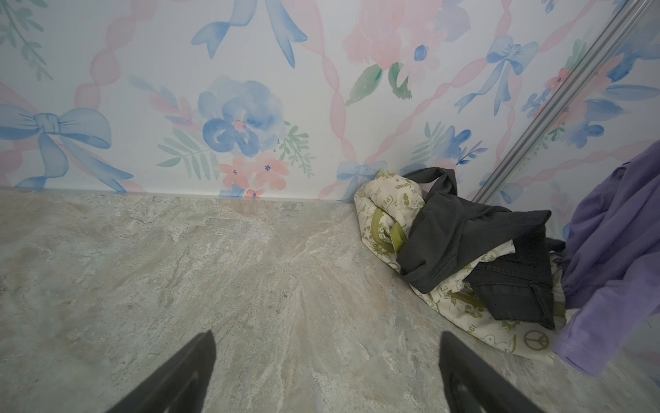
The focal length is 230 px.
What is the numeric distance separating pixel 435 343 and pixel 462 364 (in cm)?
36.1

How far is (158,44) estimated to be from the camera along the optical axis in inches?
13.04

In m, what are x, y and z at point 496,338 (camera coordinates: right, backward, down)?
(0.281, -0.377, 0.194)

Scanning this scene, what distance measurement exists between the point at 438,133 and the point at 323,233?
393mm

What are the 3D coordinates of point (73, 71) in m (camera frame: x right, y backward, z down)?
(-0.349, -0.320, -0.183)

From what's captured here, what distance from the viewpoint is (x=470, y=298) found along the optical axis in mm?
412

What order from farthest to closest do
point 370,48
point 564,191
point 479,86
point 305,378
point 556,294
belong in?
1. point 564,191
2. point 479,86
3. point 370,48
4. point 556,294
5. point 305,378

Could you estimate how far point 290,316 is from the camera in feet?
1.116

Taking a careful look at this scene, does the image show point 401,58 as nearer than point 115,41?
No

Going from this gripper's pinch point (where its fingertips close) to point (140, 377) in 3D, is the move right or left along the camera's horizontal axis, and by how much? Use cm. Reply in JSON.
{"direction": "left", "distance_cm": 19.5}

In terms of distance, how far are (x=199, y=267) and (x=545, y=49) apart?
0.852 metres

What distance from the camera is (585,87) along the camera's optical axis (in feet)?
1.963

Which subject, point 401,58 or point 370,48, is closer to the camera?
point 370,48

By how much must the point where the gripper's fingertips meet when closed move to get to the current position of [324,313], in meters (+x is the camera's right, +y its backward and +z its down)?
(0.001, -0.263, 0.096)

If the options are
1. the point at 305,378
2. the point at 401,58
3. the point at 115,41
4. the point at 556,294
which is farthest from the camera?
the point at 401,58

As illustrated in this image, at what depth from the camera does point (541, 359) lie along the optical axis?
1.213ft

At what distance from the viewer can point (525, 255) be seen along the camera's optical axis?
37.7 cm

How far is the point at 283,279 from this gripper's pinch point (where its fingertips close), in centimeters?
29.8

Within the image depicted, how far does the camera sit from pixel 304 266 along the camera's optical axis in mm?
412

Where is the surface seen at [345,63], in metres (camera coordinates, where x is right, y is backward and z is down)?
(0.039, -0.427, -0.257)

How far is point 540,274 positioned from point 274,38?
540 millimetres

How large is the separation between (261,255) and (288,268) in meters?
0.052

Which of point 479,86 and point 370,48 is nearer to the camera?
point 370,48

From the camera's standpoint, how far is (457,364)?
79 mm

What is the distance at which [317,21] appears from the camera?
14.76 inches

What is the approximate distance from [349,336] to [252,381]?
0.469 feet

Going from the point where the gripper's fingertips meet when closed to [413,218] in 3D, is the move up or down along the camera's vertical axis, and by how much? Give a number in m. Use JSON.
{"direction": "up", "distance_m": 0.038}
